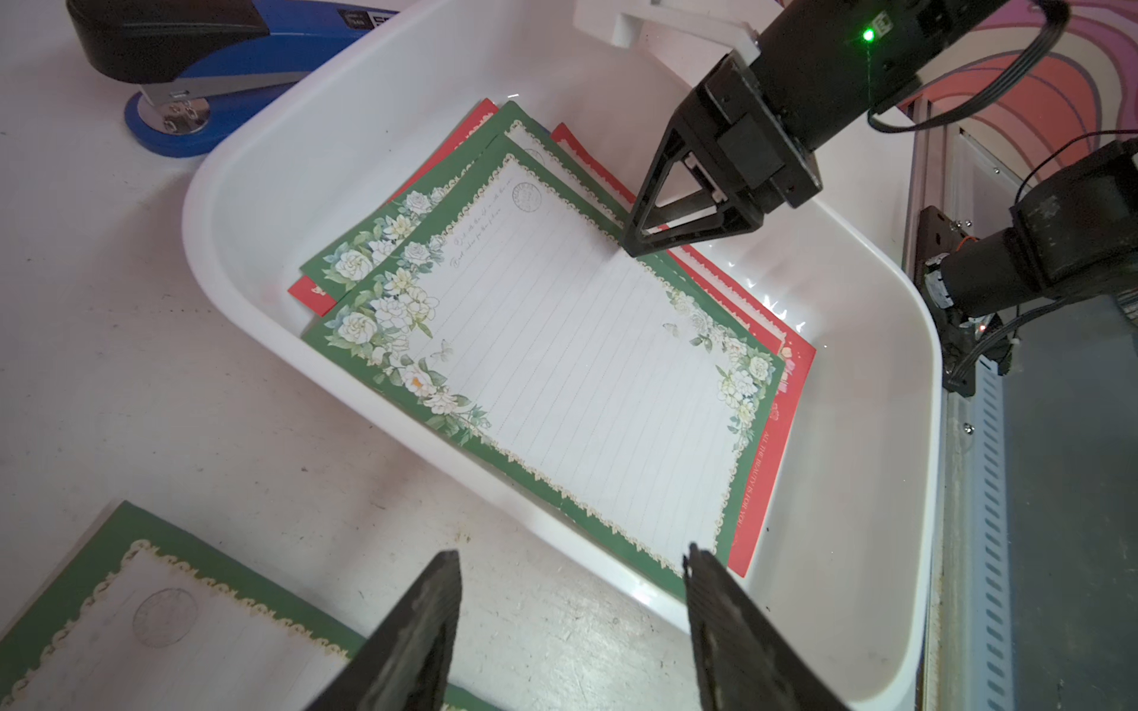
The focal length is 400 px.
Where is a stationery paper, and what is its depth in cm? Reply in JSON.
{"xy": [555, 349], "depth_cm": 24.1}
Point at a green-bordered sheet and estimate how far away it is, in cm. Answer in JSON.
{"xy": [349, 258], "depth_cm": 21.4}
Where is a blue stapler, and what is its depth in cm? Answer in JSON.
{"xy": [211, 57], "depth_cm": 18.4}
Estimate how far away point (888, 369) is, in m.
0.265
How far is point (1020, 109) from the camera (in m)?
0.500
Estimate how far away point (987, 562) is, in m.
0.306
